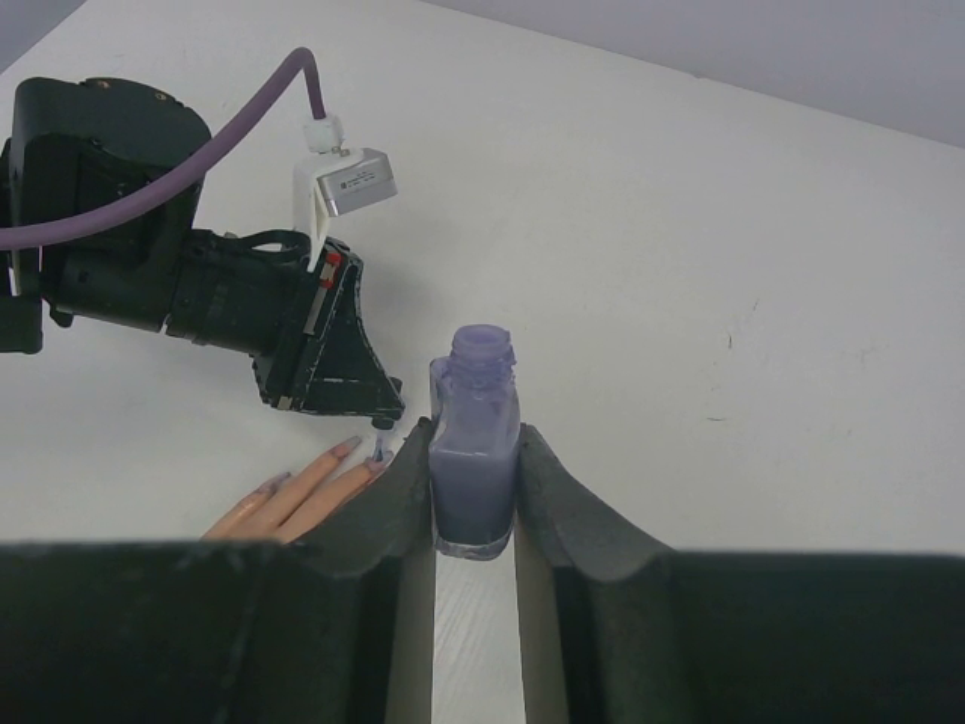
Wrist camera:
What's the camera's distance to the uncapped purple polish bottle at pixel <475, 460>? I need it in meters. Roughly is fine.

About 0.12 meters

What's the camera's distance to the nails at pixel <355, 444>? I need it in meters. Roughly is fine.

About 0.43 meters

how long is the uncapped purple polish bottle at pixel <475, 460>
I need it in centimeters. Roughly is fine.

About 5 centimeters

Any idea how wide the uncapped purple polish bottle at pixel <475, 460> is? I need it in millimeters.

About 18 millimeters

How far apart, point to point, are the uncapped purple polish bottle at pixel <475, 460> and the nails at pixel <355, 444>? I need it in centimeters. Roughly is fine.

About 33 centimeters

